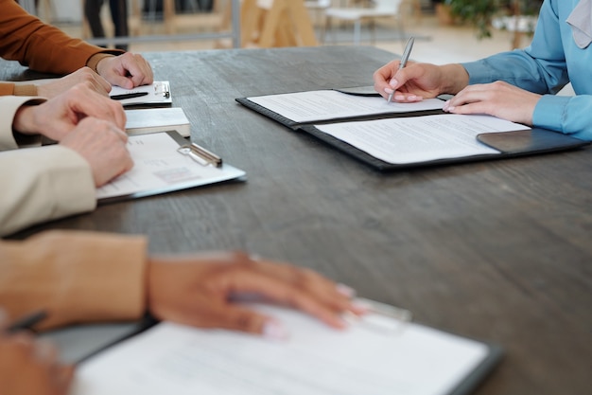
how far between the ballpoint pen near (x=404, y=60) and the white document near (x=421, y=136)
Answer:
about 0.31 metres
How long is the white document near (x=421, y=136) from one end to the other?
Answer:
about 0.28 metres
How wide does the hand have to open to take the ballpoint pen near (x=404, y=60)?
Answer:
about 0.01 metres
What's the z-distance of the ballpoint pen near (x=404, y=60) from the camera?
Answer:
about 1.67 metres
